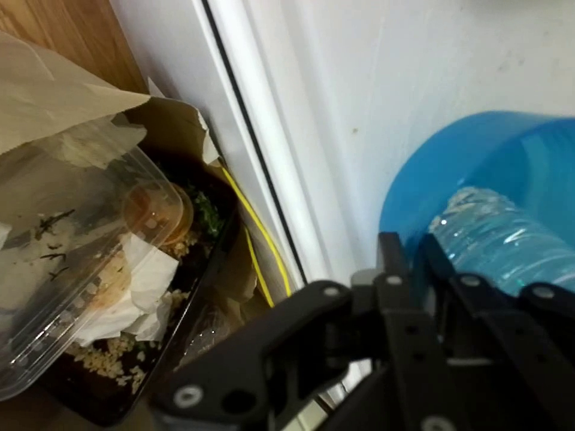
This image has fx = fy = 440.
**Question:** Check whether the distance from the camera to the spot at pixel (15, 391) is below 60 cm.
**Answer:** Yes.

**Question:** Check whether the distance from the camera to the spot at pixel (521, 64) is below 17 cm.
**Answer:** No.

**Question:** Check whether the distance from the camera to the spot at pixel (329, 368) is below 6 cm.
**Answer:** No.

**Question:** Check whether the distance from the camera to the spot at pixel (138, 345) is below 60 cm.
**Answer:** Yes.

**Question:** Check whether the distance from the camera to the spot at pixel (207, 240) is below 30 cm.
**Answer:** No.

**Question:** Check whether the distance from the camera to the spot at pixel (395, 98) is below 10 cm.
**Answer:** No.

